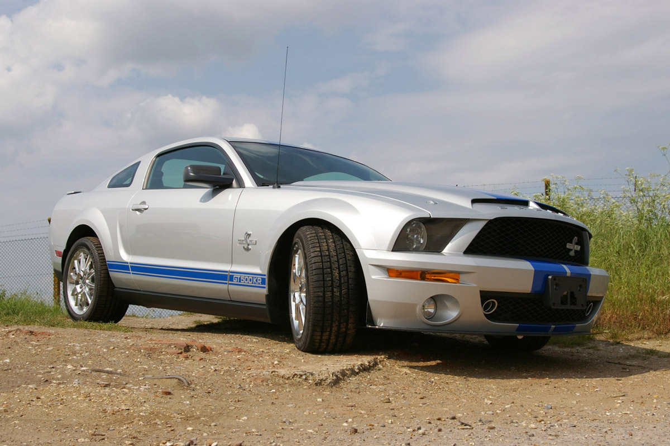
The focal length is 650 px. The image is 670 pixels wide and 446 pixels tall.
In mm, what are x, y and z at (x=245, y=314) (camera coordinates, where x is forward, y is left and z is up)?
(4477, 613, -633)

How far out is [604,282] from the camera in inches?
168

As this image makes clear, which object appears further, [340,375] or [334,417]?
[340,375]

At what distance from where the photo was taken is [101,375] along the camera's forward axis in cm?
331

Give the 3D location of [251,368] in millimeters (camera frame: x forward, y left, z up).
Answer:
(3648, 469, -816)

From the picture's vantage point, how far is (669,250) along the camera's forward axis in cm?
657

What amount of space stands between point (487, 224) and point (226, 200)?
1.85 m

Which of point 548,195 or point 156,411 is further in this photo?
point 548,195

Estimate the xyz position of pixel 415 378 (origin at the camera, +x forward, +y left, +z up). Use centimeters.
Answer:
(366, -45, -87)

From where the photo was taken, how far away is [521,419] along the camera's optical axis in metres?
2.91

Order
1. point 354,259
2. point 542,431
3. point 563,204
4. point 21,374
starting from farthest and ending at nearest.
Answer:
point 563,204, point 354,259, point 21,374, point 542,431

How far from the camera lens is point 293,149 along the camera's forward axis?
5348 mm

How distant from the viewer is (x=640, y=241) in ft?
22.9

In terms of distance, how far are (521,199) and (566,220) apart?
0.31 metres

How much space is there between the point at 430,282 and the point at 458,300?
19 cm

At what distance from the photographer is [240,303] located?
14.6ft

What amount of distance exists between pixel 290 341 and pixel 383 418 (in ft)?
6.36

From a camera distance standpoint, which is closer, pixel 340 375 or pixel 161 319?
pixel 340 375

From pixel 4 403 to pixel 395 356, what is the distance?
2.21 metres

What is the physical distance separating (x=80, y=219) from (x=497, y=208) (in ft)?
12.5

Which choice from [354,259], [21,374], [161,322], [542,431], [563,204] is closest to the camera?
[542,431]

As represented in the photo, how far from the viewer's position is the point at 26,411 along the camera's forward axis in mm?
2730

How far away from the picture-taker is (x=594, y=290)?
414 cm
